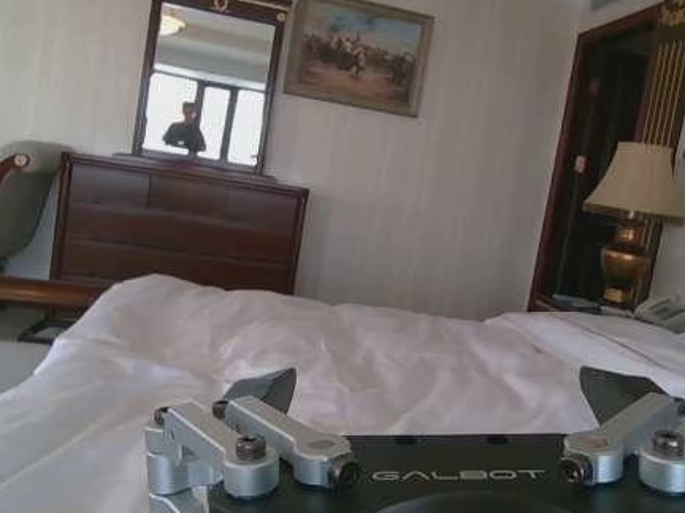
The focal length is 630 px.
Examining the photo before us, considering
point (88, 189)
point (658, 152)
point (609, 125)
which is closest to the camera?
point (658, 152)

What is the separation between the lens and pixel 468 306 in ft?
12.845

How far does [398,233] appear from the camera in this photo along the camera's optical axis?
3.782 meters

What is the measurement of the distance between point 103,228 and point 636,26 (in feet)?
9.438

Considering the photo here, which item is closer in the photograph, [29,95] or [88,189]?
[88,189]

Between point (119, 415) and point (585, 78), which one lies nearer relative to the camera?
point (119, 415)

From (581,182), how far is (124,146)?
8.691 feet

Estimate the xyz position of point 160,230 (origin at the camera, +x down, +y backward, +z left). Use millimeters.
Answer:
(-127, -3109, 866)

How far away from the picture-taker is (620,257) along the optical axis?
260.7 cm

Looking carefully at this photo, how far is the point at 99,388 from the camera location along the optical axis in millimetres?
900

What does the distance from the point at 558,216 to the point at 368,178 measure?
1202 mm

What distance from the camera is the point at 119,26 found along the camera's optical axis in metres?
3.380

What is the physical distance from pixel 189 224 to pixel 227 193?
23.3cm

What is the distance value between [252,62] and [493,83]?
1434 millimetres

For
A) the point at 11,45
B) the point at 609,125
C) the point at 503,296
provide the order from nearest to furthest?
the point at 11,45 → the point at 609,125 → the point at 503,296

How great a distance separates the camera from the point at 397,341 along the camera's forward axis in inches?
55.21

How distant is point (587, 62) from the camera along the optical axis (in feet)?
11.963

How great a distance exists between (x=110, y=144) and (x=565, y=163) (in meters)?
2.617

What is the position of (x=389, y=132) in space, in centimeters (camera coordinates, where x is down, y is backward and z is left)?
(-73.7, -368.1, -28.0)

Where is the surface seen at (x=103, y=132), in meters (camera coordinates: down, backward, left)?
(-0.666, -3.452, 1.265)

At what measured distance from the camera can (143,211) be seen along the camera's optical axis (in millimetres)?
3087

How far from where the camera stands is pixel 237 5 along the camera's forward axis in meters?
3.387

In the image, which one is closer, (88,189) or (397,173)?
(88,189)
